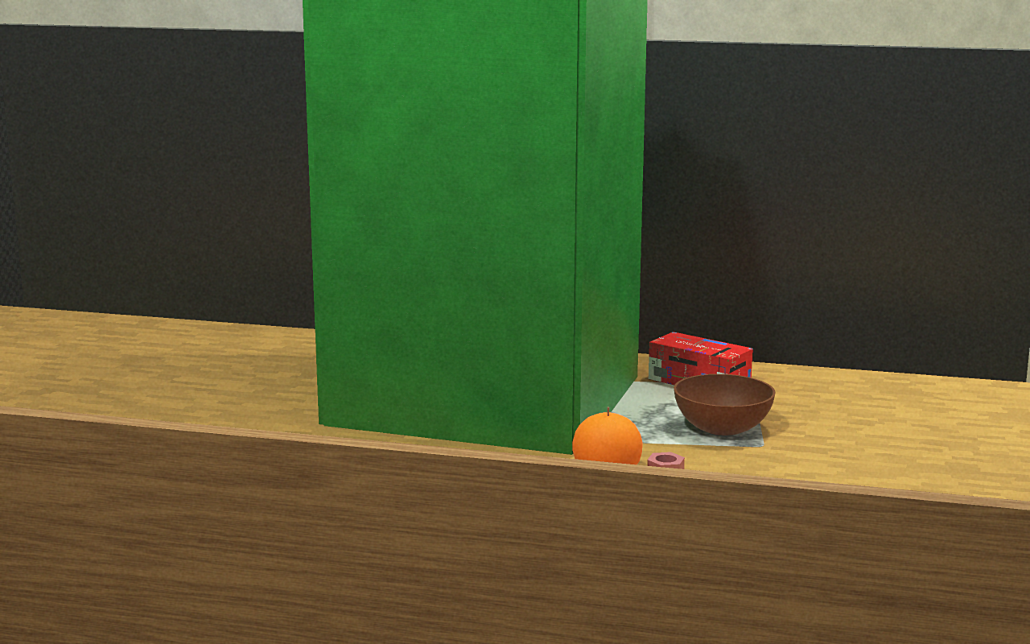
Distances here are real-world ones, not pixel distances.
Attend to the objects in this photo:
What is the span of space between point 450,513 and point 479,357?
1.270ft

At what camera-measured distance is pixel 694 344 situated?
6.585ft

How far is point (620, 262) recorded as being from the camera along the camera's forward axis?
74.11 inches

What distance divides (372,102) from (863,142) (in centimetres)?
86.8

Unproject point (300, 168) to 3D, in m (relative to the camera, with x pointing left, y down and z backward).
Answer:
(0.361, -0.258, -2.471)

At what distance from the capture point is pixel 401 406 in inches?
71.54

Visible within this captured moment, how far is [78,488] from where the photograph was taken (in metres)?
1.502

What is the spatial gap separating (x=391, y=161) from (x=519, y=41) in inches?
8.42

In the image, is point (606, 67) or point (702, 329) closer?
point (606, 67)

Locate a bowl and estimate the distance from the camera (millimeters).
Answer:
(723,395), 1896 millimeters

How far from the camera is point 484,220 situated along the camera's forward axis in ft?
5.633

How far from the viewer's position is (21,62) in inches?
100.12

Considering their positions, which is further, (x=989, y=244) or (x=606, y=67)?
(x=989, y=244)

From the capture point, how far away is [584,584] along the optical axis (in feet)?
4.568

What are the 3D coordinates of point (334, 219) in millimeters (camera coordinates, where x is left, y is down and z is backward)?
(218, -124, -1776)

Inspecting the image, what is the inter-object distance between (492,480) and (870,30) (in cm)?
315.5

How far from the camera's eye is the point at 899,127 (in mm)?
2217

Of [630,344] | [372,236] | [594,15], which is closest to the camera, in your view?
[594,15]
